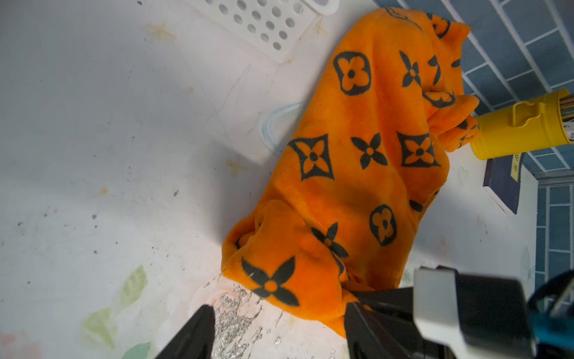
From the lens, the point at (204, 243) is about 19.4cm away.
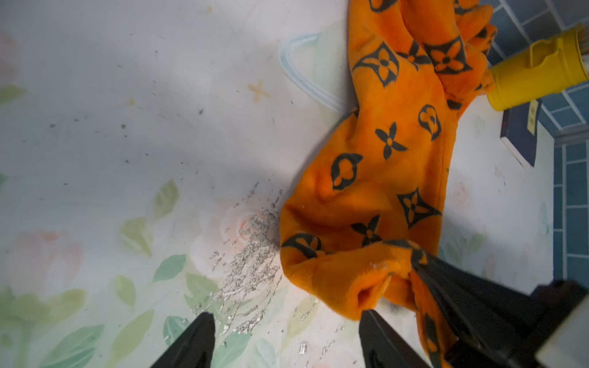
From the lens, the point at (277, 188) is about 21.6cm away.
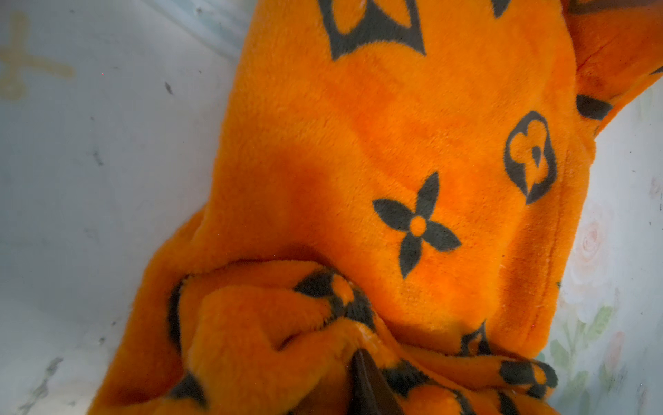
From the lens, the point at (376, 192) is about 9.8cm away.
